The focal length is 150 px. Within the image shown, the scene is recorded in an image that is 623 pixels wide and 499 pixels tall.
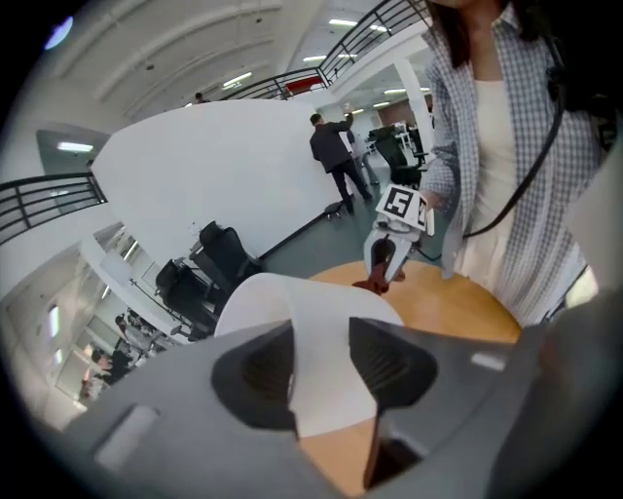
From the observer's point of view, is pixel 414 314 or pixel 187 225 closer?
pixel 414 314

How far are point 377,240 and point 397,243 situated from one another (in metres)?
0.046

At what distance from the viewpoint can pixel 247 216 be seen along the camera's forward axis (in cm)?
215.3

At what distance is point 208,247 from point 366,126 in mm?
6360

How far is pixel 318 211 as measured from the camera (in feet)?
8.676

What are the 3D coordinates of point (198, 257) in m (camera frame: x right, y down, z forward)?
(-1.402, 0.117, 1.469)

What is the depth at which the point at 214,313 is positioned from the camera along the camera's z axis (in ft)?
4.068

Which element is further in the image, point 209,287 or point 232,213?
point 232,213

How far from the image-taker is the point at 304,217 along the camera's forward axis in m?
2.574

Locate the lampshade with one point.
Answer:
(292, 301)

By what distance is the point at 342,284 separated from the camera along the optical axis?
0.560m

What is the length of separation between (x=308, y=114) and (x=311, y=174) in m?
1.048

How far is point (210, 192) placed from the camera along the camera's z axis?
178.3 centimetres

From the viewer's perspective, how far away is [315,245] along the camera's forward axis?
2.172 meters

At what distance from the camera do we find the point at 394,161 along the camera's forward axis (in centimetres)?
163.5

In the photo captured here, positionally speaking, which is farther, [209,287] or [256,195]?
[256,195]

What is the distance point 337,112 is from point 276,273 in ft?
17.053

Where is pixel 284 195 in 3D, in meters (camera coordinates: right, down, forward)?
(-0.507, -0.860, 2.283)
